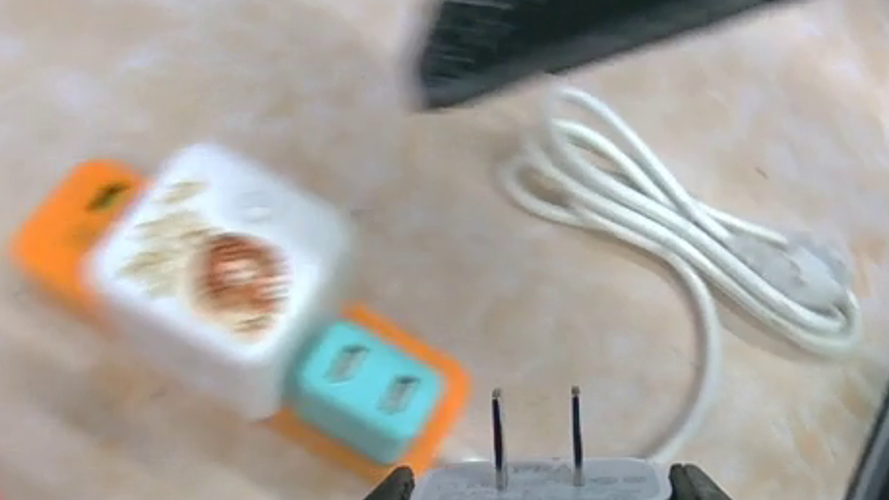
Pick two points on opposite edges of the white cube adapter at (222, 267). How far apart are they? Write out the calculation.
Real size ~ 6.6 cm
Edges: (163, 369), (277, 175)
Size in pixels = sqrt((277 - 163)**2 + (369 - 175)**2) = 225 px
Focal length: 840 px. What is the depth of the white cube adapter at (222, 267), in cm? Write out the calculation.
Distance from the camera = focal length * real size / size in pixels = 840 * 6.6 / 225 = 24.6 cm
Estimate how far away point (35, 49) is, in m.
0.330
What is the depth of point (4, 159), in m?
0.313
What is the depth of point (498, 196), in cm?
37.1
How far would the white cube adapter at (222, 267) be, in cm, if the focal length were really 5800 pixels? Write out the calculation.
Distance from the camera = focal length * real size / size in pixels = 5800 * 6.6 / 225 = 170.1 cm
